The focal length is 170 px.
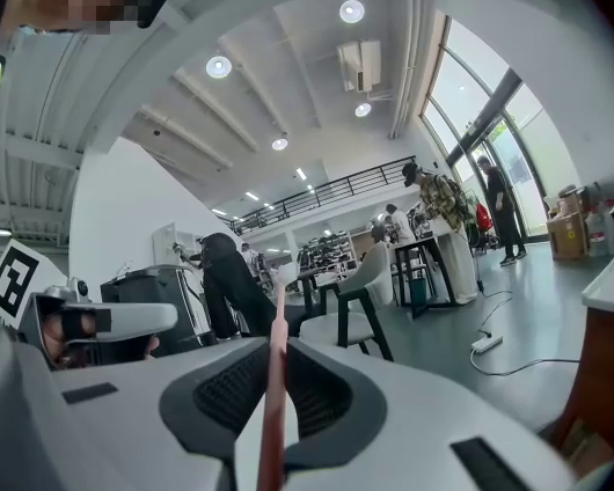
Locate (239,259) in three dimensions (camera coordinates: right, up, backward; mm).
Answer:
(-349, -74, -853)

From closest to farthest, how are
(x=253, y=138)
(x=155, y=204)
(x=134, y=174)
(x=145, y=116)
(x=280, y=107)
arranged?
(x=134, y=174)
(x=155, y=204)
(x=145, y=116)
(x=280, y=107)
(x=253, y=138)

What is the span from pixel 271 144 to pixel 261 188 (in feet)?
5.381

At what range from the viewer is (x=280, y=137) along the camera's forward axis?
5512 mm

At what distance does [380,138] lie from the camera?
17.298 feet

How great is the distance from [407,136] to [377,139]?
0.994 metres

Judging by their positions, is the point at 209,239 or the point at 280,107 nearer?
the point at 209,239

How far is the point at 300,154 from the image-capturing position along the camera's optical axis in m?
5.698

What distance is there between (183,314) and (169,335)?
0.747 ft

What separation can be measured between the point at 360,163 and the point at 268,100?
3.429m

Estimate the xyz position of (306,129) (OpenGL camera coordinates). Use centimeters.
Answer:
(7.6, 402.3, -547.0)

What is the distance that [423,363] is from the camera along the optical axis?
34.38 inches

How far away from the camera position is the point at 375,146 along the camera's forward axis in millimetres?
5336

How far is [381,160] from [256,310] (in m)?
6.100

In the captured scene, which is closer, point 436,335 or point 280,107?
point 436,335

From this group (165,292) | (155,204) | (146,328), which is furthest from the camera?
(155,204)

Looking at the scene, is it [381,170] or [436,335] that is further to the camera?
[381,170]

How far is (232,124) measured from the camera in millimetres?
4350

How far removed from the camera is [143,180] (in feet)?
6.572

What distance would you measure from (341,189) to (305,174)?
1.375 m

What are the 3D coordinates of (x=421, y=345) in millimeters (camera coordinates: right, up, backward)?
(858, -713, -1078)

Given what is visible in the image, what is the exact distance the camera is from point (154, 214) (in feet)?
7.080

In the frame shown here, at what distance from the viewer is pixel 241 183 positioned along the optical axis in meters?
6.069
